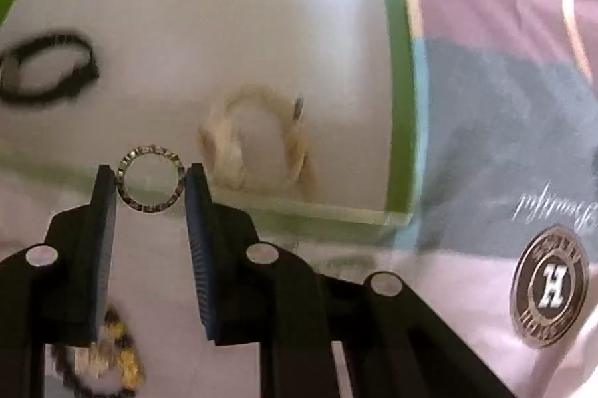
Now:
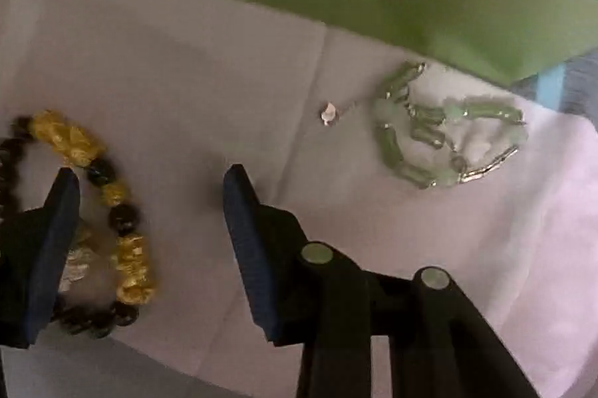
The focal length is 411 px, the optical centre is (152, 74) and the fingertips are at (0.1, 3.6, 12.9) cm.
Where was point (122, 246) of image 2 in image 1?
[124, 355]
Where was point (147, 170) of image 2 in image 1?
[137, 313]
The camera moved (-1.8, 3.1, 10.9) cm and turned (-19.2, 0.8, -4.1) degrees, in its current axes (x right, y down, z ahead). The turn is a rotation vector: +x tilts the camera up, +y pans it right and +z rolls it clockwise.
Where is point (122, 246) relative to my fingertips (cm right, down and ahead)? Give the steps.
In image 1: (124, 355)
Lens distortion: too large to triangulate
Depth by eye: about 11.9 cm
Right of the camera: about -0.9 cm
Down from the camera: about 5.3 cm
From the fingertips = (right, down, depth) - fingertips = (-0.9, 5.3, 11.9) - (0.1, 3.6, 12.9) = (-1.0, 1.7, -1.0) cm
Between the fingers? maybe
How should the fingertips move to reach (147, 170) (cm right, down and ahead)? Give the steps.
In image 1: (137, 313)
Lens distortion: too large to triangulate
Depth by eye: about 12.9 cm
Right of the camera = (x - centre x) * depth / focal length = (147 - 152) * 12.9 / 411 = -0.2 cm
Down from the camera = (y - centre y) * depth / focal length = (170 - 74) * 12.9 / 411 = 3.0 cm
From the fingertips = (right, down, depth) - fingertips = (-0.2, 3.0, 12.9) - (0.1, 3.6, 12.9) = (-0.3, -0.6, 0.0) cm
Between the fingers? yes
